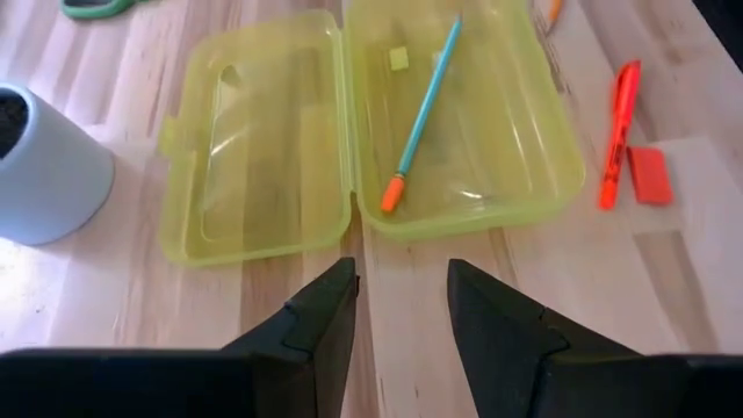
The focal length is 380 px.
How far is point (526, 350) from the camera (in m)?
0.063
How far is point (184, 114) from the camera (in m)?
0.324
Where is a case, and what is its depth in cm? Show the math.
Location: (372, 116)
Edges: (162, 147), (559, 99)
Apparent size = √((559 − 162)² + (147 − 99)²) = 400 px
Actual size ≈ 31.6 cm
Distance from the camera = focal length × actual size / apparent size = 380 × 31.6 / 400 = 30.0 cm
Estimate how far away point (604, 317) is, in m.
0.231
